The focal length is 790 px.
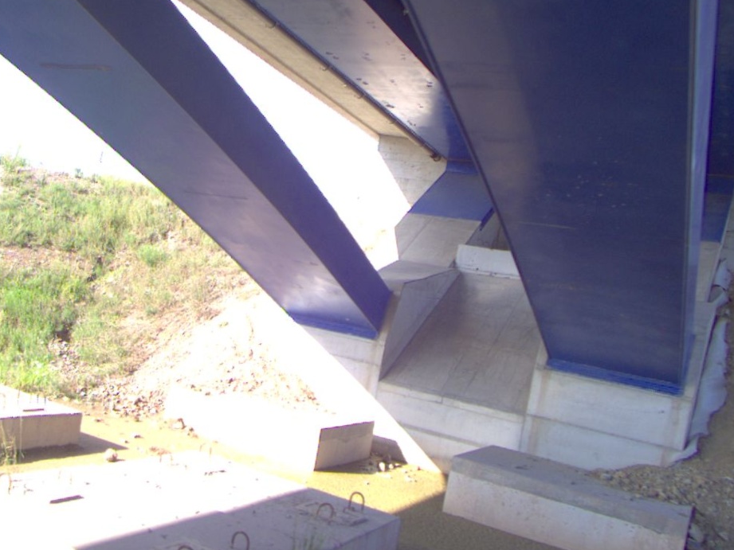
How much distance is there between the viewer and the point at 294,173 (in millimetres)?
11236

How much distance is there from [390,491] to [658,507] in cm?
362

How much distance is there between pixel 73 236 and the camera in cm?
2025

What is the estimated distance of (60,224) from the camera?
20.6 meters

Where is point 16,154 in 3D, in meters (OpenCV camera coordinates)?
(-10.95, -3.65, 23.65)

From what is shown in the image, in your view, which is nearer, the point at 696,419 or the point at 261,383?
the point at 696,419

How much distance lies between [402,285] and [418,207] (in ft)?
19.7

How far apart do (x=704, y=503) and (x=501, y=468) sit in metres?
2.87

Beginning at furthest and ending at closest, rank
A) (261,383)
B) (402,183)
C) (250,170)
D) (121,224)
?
(402,183) > (121,224) > (261,383) > (250,170)

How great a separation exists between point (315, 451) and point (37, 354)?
22.1 feet

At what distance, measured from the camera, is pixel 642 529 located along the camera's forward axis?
10299 mm

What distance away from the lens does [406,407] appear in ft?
47.6

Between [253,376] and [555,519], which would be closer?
[555,519]

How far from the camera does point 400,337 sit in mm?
15390

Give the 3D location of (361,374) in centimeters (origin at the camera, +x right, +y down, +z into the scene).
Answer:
(-14, 182, 1491)

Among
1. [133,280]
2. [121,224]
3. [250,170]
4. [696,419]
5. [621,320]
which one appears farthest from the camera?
[121,224]

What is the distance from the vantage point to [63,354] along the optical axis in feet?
52.1

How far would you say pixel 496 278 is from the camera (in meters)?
17.9

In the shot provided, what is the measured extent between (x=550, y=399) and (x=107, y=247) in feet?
41.3

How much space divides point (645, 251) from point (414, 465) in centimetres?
632

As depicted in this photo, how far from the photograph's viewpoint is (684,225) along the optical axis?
850 cm

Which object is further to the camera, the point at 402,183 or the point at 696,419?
the point at 402,183

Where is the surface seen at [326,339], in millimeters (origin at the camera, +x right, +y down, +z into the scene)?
(-816, 1216, 15277)
